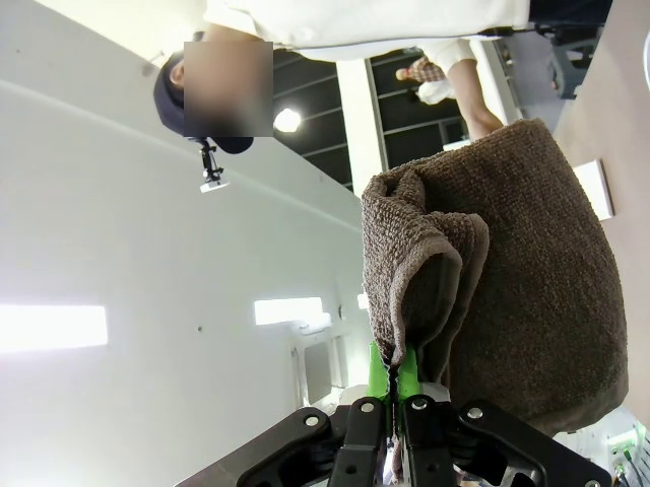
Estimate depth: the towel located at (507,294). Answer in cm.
14 centimeters

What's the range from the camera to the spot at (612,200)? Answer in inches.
19 inches

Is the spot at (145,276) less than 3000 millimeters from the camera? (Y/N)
Y

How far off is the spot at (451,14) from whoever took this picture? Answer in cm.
47 centimeters

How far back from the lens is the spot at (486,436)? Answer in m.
0.08 meters

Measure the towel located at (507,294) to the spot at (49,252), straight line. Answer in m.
1.66 meters

